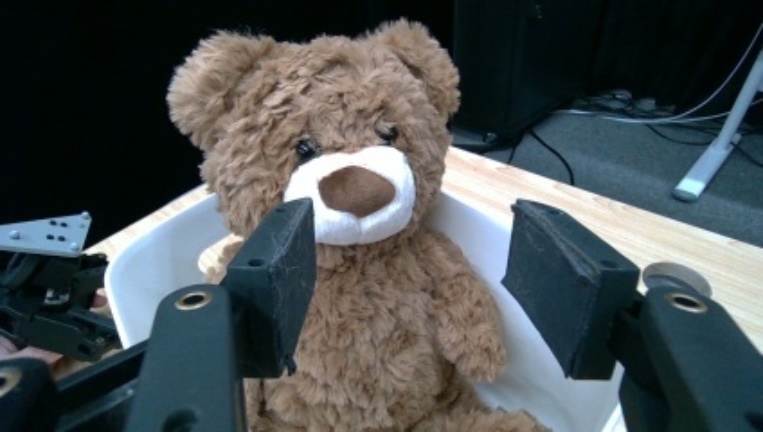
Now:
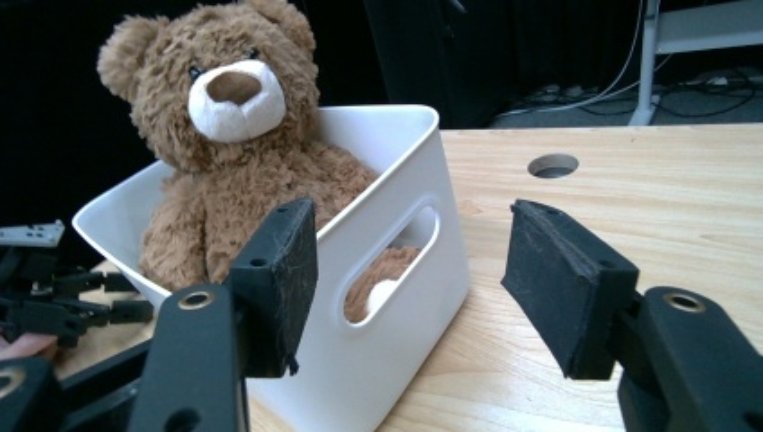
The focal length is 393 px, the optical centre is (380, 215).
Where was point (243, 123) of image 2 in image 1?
[357, 237]
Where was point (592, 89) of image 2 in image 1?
[668, 107]
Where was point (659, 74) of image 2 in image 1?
[752, 110]
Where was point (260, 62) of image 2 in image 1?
[397, 150]
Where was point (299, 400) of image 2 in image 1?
out of view
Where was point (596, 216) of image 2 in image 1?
hidden
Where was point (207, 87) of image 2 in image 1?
[322, 184]
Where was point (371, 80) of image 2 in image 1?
hidden
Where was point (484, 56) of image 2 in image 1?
[564, 45]
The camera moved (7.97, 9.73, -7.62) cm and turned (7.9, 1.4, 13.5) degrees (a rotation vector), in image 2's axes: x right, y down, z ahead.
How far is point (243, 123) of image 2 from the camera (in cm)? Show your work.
In image 1: (357, 237)
Lens distortion: small
With the camera's turn undone = (357, 237) rotated by (-7.9, -1.4, -13.5) degrees = (359, 298)
Parallax in y = 298 − 123 = 175 px
Pixels from centre = 298 − 215 = 83 px
Depth = (focal length × move down − pixels from centre × move ahead) ÷ parallax = (393 × 9.73 − 83 × (-7.62)) ÷ 175 = (3823.89 − (-632.46)) ÷ 175 = 4456.35 ÷ 175 = 25.5 cm
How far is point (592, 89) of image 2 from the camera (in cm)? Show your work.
In image 1: (668, 107)
Lens distortion: small
With the camera's turn undone = (668, 107) rotated by (-7.9, -1.4, -13.5) degrees = (618, 105)
Parallax in x = 618 − 592 = 26 px
Pixels from centre = 618 − 380 = 238 px
Depth = (focal length × move right − pixels from centre × move ahead) ÷ parallax = (393 × 7.97 − 238 × (-7.62)) ÷ 26 = (3132.21 − (-1813.56)) ÷ 26 = 4945.77 ÷ 26 = 190.2 cm
